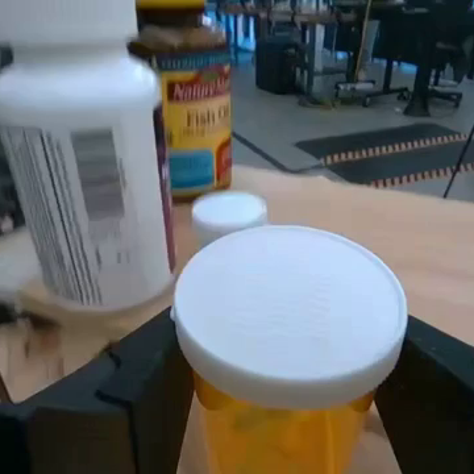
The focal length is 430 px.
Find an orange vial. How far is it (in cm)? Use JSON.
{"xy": [289, 356], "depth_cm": 7.4}
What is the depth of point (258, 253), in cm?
9.2
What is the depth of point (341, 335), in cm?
7.7
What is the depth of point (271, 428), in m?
0.078
